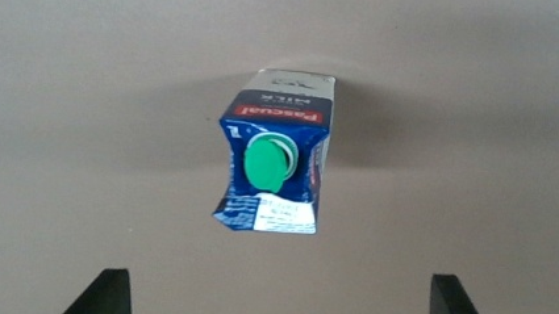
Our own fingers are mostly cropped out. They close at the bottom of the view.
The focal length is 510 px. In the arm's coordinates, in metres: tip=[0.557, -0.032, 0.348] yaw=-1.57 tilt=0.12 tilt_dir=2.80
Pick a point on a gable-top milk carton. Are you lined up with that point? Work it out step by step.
Gable-top milk carton: pixel (272, 155)
Going straight down, the gripper lands at: (306, 158)
Gap right in the image ≈ -0.020 m
Gap up in the image ≈ 0.005 m
Image right, in the arm's axes = (cos(yaw), sin(yaw)) = (cos(-1.57), sin(-1.57)) = (0.001, -1.000)
Image up, in the arm's axes = (-sin(yaw), cos(yaw)) = (1.000, 0.001)
Move = gap right * image right + gap up * image up = -0.020 * (0.001, -1.000) + 0.005 * (1.000, 0.001) = (0.005, 0.020) m
Target = tip + move = (0.557, -0.032) + (0.005, 0.020) = (0.562, -0.012) m
Distance to move = sqrt(0.005^2 + 0.020^2) = 0.021 m
Lined up (within 0.02 m)? 0.021 >= 0.02, so no
